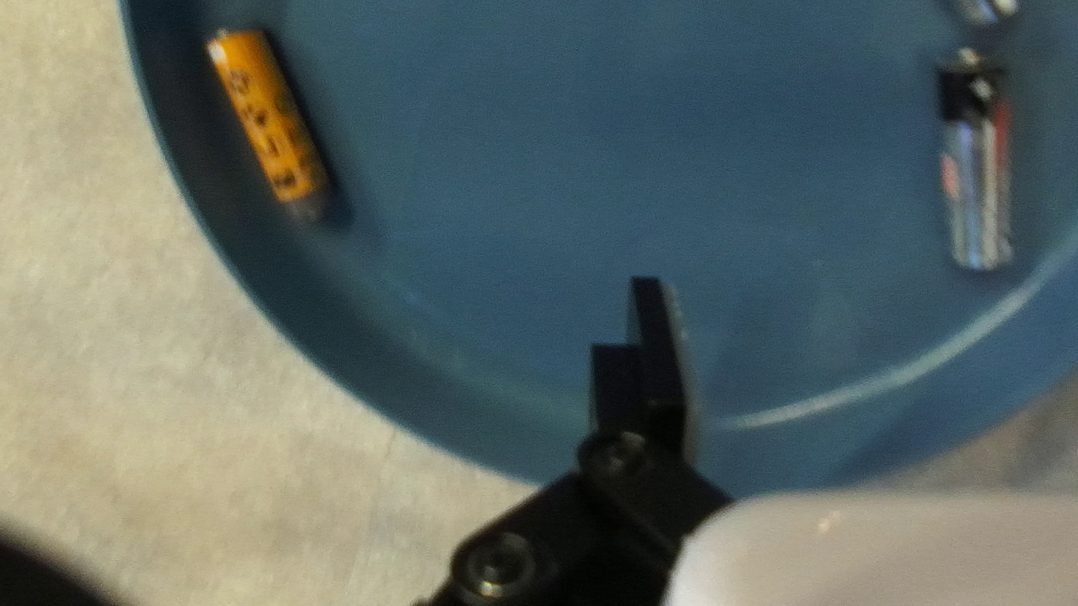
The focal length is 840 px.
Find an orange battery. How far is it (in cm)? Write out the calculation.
Location: (267, 119)
Endpoints: (231, 30), (315, 221)
Apparent size = √((315 - 231)² + (221 - 30)²) = 209 px
Real size ≈ 5.2 cm
Distance = focal length × real size / apparent size = 840 × 5.2 / 209 = 20.9 cm
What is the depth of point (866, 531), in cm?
7.4
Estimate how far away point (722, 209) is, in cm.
21.9
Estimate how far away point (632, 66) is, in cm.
20.7
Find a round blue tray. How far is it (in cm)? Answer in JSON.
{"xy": [603, 121], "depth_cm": 21.3}
